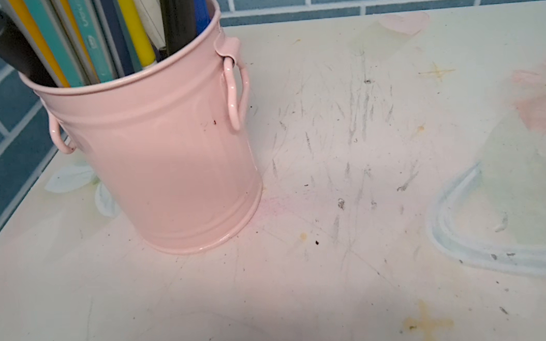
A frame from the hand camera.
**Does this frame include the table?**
yes

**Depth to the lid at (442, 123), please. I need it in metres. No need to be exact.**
This photo doesn't show any lid.

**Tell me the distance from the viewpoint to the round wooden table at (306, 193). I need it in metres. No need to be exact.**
I can't see the round wooden table here.

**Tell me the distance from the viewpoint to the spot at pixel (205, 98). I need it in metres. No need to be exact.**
Maybe 0.17 m.

